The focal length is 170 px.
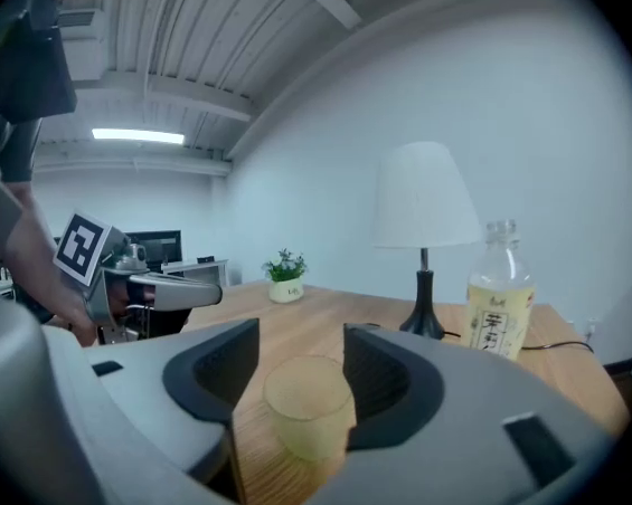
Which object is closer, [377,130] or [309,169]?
[377,130]

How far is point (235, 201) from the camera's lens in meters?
2.179

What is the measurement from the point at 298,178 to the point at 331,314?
1.166 m

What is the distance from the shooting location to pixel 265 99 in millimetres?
1290

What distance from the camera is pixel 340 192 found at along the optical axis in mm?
1061

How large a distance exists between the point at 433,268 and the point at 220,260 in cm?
221.7

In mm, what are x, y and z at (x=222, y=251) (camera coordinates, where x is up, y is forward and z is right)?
(-12, 2617, -1585)

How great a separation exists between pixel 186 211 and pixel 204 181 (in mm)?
641

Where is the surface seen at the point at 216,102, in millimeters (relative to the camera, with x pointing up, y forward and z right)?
(1524, 1158, -988)

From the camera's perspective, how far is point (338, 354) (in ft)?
0.918

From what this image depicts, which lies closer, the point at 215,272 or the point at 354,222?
the point at 354,222

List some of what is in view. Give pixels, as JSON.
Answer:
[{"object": "small translucent yellowish cup", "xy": [305, 402]}]

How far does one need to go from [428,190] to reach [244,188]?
218.4 cm

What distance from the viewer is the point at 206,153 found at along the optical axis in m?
2.283

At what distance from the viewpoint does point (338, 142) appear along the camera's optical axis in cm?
98.9

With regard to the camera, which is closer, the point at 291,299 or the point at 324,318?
the point at 324,318

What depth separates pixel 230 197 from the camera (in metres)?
2.276

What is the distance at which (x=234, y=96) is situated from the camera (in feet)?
4.214
